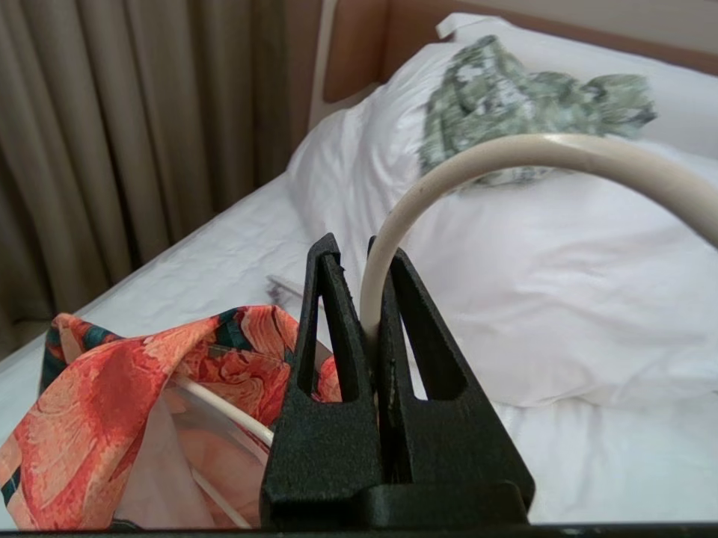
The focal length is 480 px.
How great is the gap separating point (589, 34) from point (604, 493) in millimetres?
1191

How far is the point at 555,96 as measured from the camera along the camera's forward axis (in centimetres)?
94.0

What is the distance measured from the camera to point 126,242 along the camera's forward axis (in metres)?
1.654

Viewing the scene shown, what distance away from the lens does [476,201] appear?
87.6 cm

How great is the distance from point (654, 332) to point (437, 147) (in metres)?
0.496

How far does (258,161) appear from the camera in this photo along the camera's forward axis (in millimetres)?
2087

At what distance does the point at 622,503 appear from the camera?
79.7 cm

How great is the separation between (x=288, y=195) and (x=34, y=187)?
29.62 inches

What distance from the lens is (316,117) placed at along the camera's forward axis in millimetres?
1461

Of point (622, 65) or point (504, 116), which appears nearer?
point (504, 116)

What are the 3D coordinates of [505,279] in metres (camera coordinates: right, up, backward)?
(0.254, -0.019, -0.858)

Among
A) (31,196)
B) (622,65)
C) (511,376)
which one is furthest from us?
(31,196)

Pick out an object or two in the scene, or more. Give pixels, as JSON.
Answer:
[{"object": "thin cream rod hanger", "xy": [514, 161]}]

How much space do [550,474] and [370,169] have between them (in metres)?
0.644

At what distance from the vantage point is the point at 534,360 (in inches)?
34.20

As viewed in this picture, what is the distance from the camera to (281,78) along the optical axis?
1899 millimetres

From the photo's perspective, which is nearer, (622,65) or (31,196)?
(622,65)

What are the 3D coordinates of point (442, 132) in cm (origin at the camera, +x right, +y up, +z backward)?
(15.2, 25.3, -90.4)
